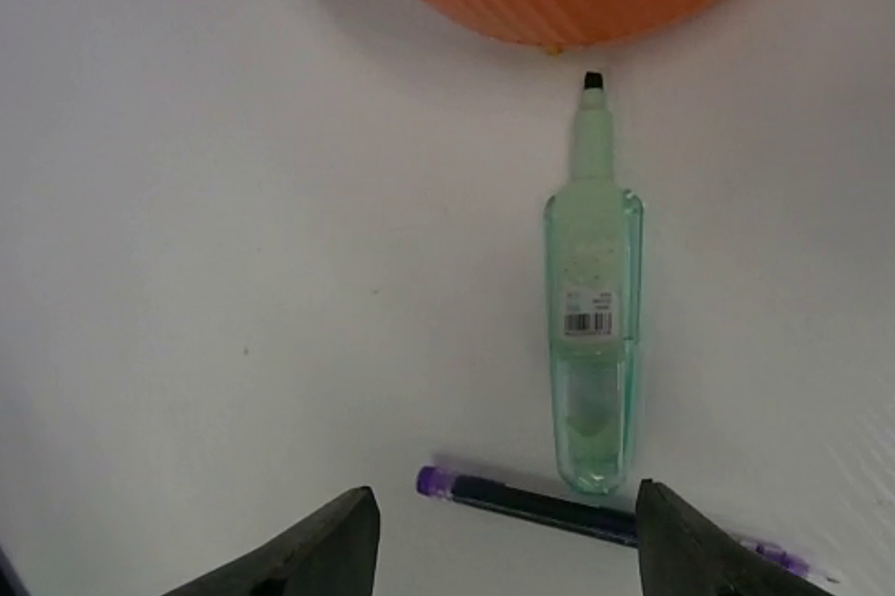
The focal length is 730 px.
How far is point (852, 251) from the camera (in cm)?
18.1
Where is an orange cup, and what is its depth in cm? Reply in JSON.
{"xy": [521, 2], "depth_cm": 15.9}
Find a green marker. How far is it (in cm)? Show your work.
Position in the image: (590, 216)
Edges: (593, 74), (593, 492)
Apparent size = 492 - 74 = 418 px
Real size ≈ 11.6 cm
Distance from the camera = focal length * real size / apparent size = 730 * 11.6 / 418 = 20.3 cm
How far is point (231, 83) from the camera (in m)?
0.251
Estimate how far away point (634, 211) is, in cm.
19.5
